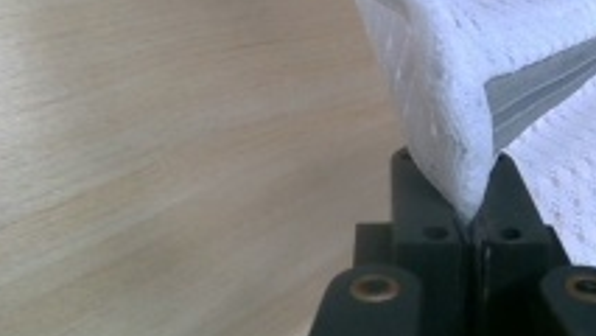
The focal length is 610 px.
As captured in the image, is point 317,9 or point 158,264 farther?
point 317,9

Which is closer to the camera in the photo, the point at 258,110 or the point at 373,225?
the point at 373,225

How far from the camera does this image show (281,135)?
15.7 centimetres

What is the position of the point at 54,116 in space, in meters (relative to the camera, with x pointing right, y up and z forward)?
(-0.046, 0.010, 0.125)

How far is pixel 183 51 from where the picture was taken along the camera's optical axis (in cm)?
14.4

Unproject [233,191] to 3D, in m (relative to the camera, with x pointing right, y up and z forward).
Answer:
(-0.014, -0.005, 0.147)

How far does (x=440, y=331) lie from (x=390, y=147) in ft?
0.35

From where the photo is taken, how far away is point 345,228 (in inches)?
6.53

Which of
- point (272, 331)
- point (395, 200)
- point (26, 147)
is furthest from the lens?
point (272, 331)

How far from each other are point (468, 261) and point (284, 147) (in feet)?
0.27

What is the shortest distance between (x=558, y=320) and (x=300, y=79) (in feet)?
0.37

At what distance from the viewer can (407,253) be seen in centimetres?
8.0

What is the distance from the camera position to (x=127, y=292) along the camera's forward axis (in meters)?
0.13

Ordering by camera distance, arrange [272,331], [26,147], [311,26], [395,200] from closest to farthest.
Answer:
[395,200] < [26,147] < [272,331] < [311,26]

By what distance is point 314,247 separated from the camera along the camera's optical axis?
0.522 feet

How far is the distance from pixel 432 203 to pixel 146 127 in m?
0.07

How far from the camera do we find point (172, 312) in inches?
5.27

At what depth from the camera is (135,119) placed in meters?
0.14

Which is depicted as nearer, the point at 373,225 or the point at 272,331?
the point at 373,225

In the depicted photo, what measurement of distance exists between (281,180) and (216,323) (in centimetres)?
3.8

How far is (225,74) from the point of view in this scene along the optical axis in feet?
0.49

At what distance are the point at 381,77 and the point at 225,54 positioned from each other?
54mm

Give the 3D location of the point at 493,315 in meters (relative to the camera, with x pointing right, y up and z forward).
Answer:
(0.026, -0.019, 0.077)
